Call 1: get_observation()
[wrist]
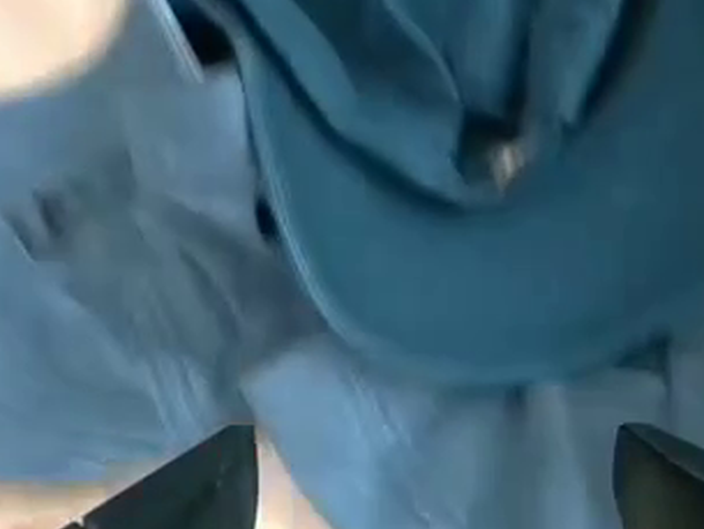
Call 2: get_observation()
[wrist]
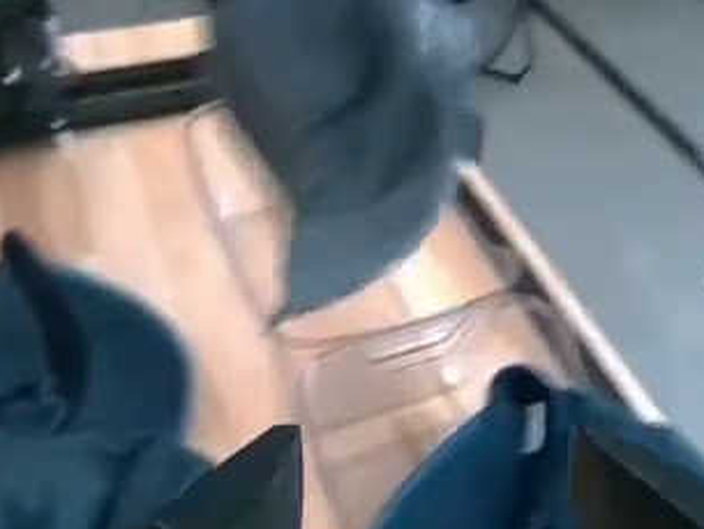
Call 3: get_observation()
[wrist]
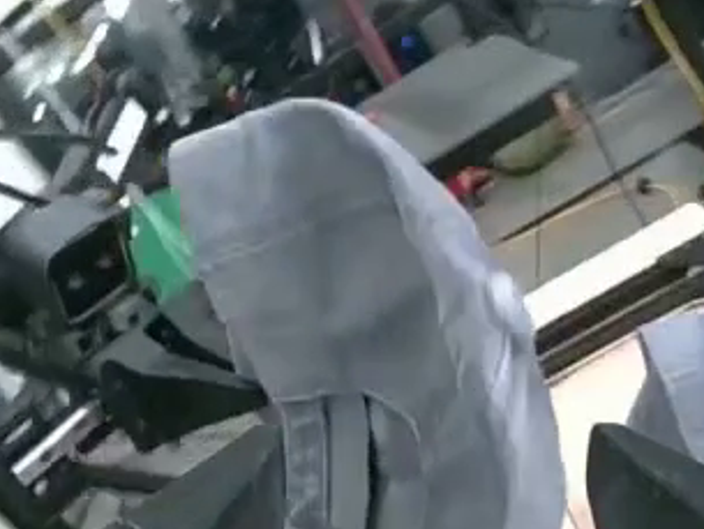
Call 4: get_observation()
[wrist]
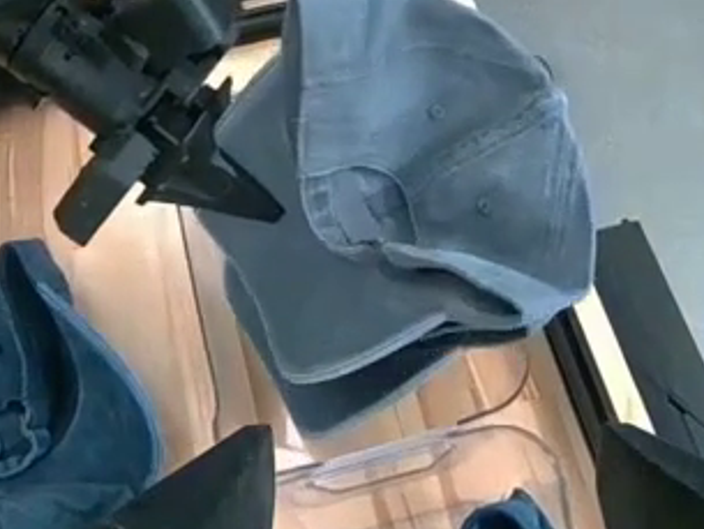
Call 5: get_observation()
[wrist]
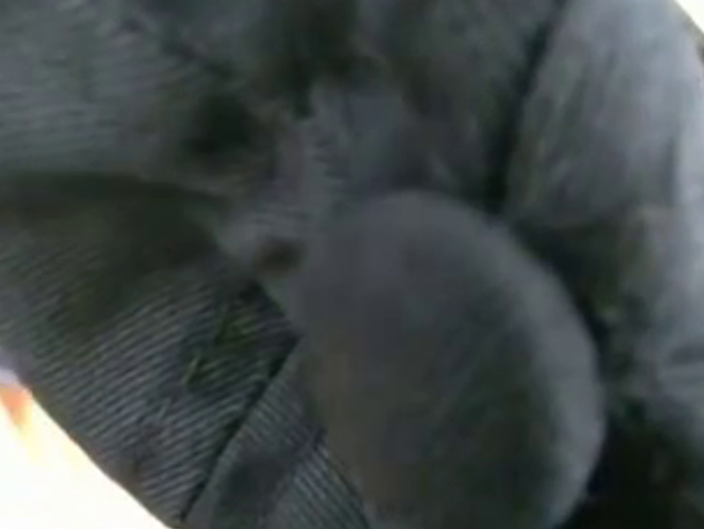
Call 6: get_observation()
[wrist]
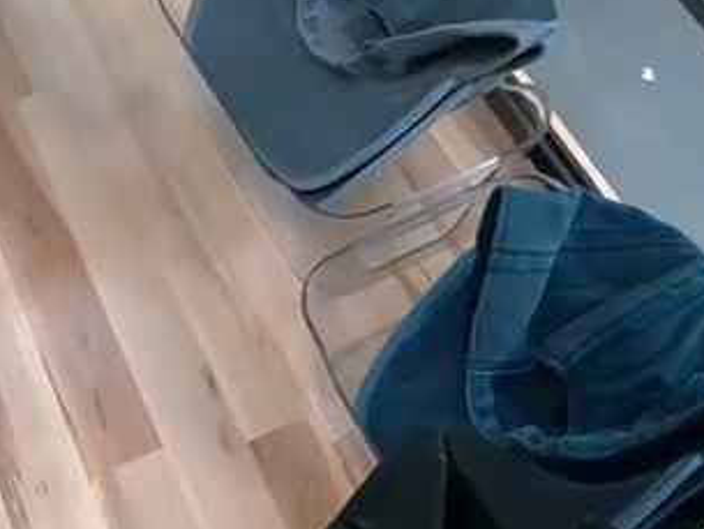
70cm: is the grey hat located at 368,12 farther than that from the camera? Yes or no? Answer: no
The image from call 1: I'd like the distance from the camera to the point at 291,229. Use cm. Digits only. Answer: 25.6
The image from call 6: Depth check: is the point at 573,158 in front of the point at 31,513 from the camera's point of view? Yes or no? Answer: no
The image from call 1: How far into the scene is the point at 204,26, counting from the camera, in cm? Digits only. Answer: 29.1
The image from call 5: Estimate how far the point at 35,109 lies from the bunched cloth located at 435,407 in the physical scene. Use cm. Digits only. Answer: 4.7
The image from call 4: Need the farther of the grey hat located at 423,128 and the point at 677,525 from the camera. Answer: grey hat located at 423,128
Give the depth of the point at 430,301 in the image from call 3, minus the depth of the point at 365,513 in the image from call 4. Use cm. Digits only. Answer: -23.2
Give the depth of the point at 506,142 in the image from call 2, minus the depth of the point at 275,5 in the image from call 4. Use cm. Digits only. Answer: 160.8
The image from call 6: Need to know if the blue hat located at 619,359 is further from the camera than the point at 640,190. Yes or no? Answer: no
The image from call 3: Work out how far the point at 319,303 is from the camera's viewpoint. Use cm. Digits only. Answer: 25.3
